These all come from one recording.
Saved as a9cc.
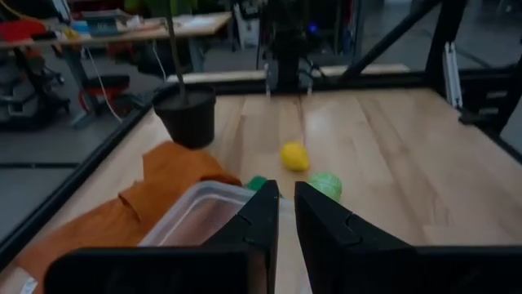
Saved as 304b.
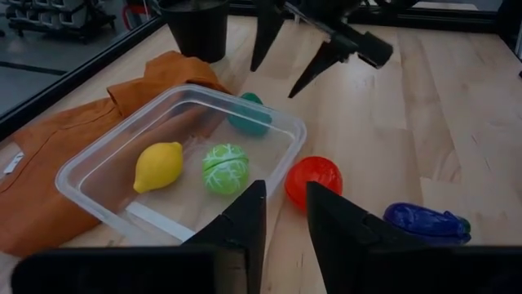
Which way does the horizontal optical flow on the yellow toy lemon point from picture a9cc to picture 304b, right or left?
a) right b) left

b) left

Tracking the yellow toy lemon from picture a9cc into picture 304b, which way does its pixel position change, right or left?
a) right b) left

b) left

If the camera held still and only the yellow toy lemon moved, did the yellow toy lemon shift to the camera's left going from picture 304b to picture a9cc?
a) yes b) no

b) no

